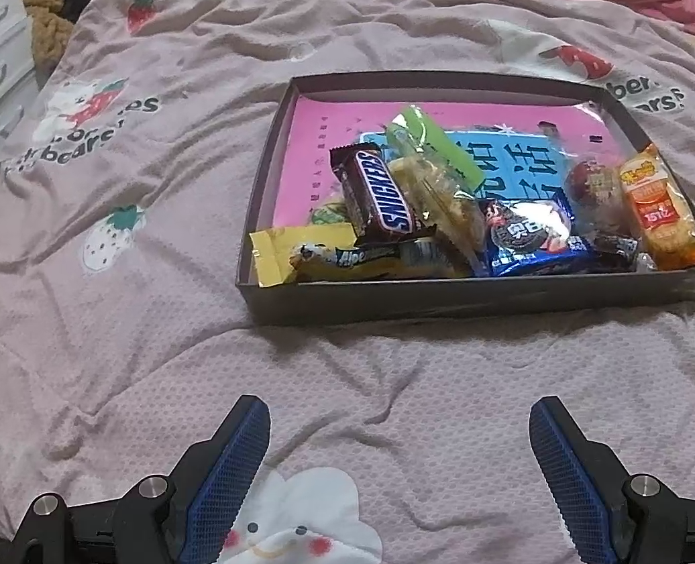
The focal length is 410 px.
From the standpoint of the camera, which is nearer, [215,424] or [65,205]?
[215,424]

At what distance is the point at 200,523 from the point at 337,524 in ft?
0.378

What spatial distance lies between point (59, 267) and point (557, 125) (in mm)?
431

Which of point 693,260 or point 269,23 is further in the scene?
point 269,23

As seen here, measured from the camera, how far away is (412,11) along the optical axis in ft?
1.421

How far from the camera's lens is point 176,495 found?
0.235 ft

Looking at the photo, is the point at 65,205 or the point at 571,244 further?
the point at 65,205

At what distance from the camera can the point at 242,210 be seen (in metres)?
0.271

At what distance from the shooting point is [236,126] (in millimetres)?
333

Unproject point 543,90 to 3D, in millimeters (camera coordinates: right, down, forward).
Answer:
(177, -182, 324)

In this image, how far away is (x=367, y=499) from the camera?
16.9cm

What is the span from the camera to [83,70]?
0.476 meters

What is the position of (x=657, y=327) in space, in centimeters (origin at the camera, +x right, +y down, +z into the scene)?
(18.5, 2.7, 19.7)

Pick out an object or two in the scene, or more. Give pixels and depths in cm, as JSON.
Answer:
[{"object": "snack tray", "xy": [479, 296], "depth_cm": 20.3}]

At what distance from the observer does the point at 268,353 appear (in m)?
0.214

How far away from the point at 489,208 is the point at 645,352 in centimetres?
12.7

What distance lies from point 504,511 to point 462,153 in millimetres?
228

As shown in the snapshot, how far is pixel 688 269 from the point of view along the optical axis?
184 millimetres
